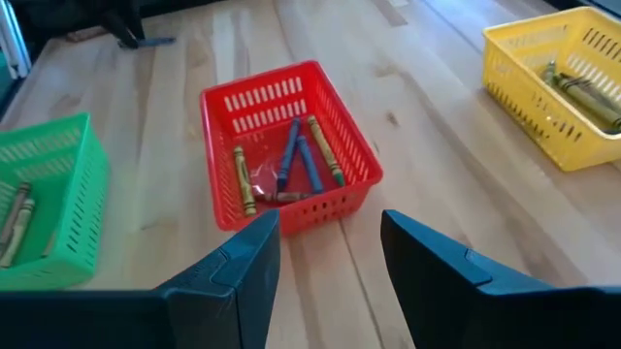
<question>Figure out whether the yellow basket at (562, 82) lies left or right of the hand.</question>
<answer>Right</answer>
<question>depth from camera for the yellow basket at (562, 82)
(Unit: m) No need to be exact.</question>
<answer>~0.30 m</answer>
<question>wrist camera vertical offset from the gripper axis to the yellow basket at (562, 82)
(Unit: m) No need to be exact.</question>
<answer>0.03 m up</answer>
